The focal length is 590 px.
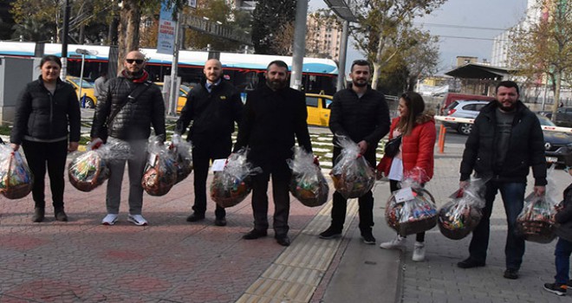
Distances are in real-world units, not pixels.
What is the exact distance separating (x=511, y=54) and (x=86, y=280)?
3387 cm

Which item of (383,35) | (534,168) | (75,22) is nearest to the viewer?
(534,168)

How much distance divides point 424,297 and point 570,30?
96.2ft

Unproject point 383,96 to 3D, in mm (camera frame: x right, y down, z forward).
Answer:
(1025, -579, 6164)

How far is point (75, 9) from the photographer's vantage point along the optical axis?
1630 inches

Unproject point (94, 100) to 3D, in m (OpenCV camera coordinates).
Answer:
(-8.95, -2.36, 27.34)

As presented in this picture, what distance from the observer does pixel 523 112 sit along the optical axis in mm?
5453

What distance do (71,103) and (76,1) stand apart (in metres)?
35.6

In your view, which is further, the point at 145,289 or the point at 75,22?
the point at 75,22

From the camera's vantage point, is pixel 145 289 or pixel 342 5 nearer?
pixel 145 289

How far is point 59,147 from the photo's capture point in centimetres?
634

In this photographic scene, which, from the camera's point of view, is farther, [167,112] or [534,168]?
[167,112]

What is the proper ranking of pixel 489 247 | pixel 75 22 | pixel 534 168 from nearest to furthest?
1. pixel 534 168
2. pixel 489 247
3. pixel 75 22

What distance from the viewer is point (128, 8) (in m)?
13.7

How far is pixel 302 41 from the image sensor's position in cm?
1443

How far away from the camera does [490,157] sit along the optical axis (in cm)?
550

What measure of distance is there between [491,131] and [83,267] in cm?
384

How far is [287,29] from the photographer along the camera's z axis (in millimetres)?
54969

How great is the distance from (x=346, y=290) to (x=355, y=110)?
1988 mm

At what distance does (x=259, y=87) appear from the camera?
19.6 ft

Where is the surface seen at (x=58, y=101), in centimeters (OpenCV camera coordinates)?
(-242, -53, 623)

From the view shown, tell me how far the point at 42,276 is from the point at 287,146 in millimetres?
2621

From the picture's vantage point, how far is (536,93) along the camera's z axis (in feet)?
159
